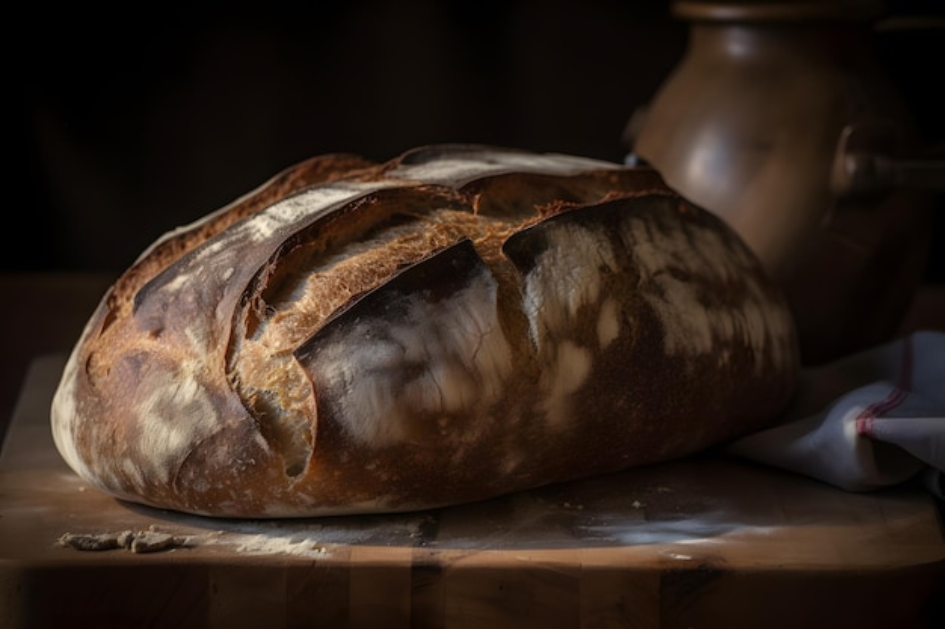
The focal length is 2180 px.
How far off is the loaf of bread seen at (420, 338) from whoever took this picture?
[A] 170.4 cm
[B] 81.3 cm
[B] 81.3 cm
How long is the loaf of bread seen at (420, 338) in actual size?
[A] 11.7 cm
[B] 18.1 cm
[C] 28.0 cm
[C] 28.0 cm
